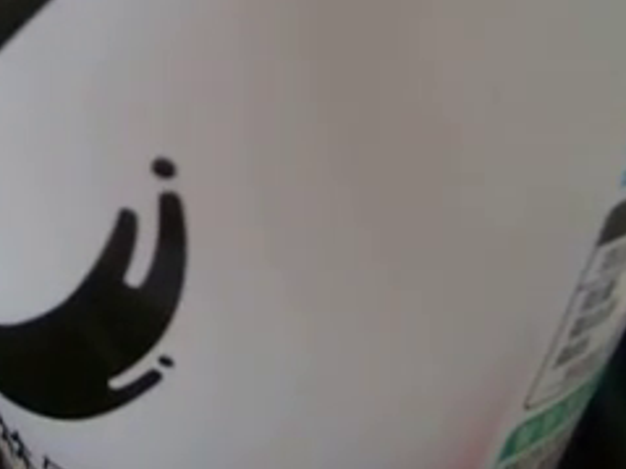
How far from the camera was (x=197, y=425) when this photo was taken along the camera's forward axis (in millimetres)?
65

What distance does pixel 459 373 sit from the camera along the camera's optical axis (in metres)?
0.066

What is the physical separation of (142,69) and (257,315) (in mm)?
19

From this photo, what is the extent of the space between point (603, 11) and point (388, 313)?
0.92 inches

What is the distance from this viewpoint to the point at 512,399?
0.069m

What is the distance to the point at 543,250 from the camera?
0.201 feet

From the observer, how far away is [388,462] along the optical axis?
6.9 centimetres

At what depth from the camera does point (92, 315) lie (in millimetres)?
61

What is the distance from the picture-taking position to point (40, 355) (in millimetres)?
65

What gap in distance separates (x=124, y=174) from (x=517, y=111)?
25 mm

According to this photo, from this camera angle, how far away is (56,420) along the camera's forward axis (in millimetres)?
69

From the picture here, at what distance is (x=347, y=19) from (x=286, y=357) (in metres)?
0.025

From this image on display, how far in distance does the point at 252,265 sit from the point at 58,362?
19 mm

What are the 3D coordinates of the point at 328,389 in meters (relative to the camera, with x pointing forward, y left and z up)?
(0.064, -0.001, -0.011)

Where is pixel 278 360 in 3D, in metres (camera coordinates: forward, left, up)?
(0.062, 0.003, -0.009)

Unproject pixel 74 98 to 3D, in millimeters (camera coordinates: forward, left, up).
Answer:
(52, 15, 9)

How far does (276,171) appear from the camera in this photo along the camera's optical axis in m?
0.054
